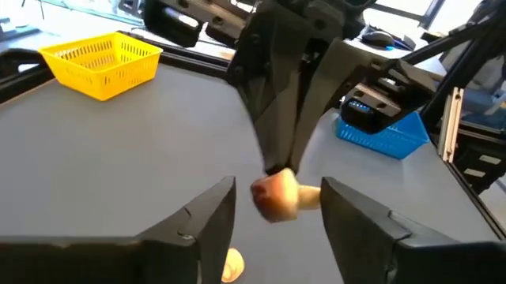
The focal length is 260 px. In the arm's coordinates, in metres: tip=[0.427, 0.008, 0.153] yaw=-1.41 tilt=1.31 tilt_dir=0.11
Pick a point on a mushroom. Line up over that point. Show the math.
Mushroom: at (276, 196)
Spot straight below the gripper: (279, 189)
Offset right in the picture ≈ -0.002 m
Offset up in the picture ≈ -0.008 m
Picture right, in the arm's axes = (cos(yaw), sin(yaw)) = (cos(-1.41), sin(-1.41)) = (0.160, -0.987)
Picture up, in the arm's axes = (-sin(yaw), cos(yaw)) = (0.987, 0.160)
Move = offset right × picture right + offset up × picture up = -0.002 × (0.160, -0.987) + (-0.008) × (0.987, 0.160) = (-0.008, 0.001) m
New position = tip + move = (0.427, 0.008) + (-0.008, 0.001) = (0.419, 0.009) m
Distance to move = √((-0.008)² + 0.001²) = 0.008 m
Lined up to begin with (within 0.02 m)? 0.008 < 0.02, so yes
